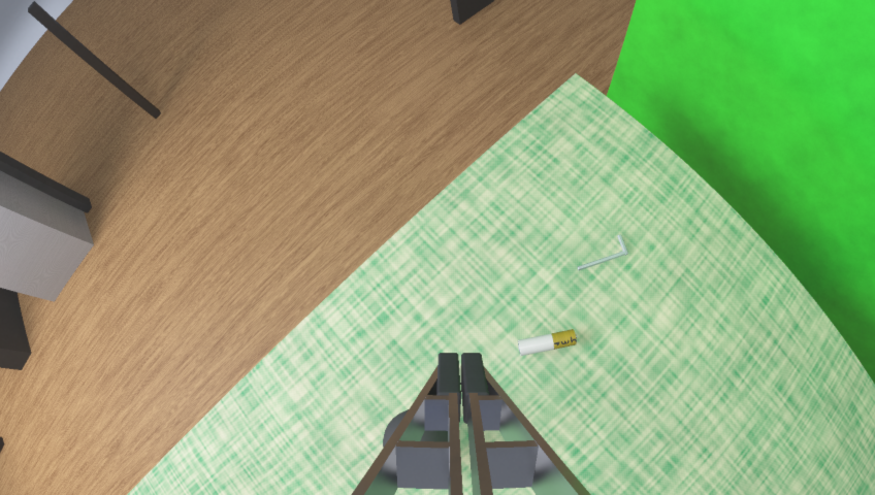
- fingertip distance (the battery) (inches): 9.1
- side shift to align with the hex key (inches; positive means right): 5.7
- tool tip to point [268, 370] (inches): 12.6
